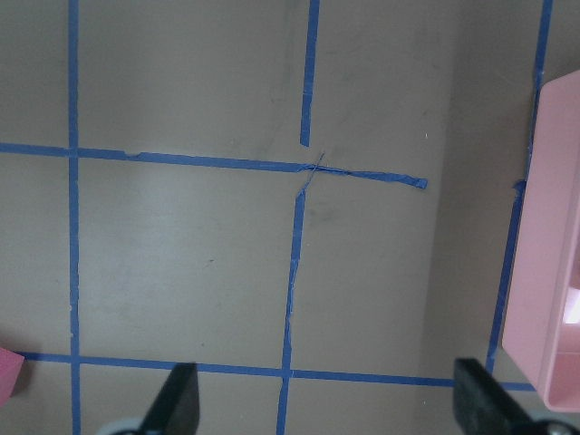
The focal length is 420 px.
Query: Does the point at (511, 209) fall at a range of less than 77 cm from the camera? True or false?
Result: true
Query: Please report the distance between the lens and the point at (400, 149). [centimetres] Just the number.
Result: 44.5
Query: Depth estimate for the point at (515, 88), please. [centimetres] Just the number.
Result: 43.5
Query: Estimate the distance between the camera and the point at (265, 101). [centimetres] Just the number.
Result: 43.6
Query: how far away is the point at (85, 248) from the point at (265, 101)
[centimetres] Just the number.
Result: 25.4
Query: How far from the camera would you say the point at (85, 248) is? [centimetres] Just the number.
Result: 46.2
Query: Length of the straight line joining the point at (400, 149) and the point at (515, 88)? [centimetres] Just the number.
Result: 13.3
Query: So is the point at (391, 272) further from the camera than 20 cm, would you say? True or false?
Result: true
